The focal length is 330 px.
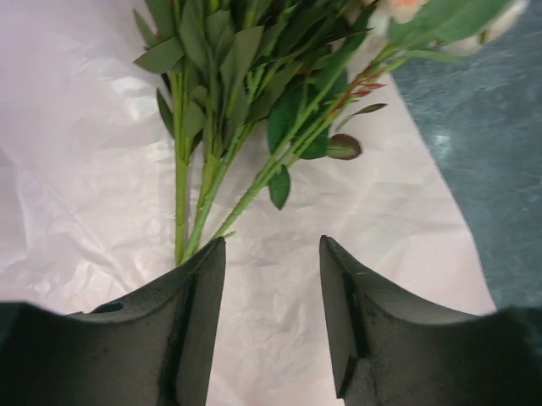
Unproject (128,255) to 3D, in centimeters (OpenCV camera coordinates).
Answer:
(-11.9, 4.1, 26.6)

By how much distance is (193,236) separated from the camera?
9.63 inches

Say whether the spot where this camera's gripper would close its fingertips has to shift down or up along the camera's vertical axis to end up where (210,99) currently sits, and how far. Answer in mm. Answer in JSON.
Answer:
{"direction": "up", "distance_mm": 82}

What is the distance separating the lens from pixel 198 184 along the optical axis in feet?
0.839

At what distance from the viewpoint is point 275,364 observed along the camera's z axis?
0.317m

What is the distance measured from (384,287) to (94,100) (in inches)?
9.05

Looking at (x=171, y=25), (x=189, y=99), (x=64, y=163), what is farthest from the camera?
(x=64, y=163)

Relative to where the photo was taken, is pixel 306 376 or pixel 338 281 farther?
pixel 306 376

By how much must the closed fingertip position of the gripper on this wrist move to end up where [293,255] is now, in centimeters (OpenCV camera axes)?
(1.7, 2.6, 13.8)

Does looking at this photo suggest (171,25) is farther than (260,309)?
No

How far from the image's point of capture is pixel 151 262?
27.1 cm

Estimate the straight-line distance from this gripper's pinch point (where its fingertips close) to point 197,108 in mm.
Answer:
107

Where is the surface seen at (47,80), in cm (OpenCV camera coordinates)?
(-15.4, -8.4, 22.2)

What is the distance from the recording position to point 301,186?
271 mm

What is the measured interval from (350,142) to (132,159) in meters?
0.158

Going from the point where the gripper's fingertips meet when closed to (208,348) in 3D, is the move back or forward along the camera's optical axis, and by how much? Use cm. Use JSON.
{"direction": "back", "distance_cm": 3.6}

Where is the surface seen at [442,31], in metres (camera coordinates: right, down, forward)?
(0.099, -0.102, 0.194)

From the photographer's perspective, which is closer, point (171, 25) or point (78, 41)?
point (171, 25)

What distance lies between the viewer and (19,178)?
23.8 centimetres

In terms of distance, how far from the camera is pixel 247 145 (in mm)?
254

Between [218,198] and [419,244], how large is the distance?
0.184 m

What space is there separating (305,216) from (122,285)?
162mm

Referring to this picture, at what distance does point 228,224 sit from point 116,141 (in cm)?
10.1

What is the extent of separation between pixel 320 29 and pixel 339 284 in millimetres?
157

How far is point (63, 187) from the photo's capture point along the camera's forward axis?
0.800ft

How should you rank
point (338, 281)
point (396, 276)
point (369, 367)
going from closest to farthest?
point (369, 367) < point (338, 281) < point (396, 276)

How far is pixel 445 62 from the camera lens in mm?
260
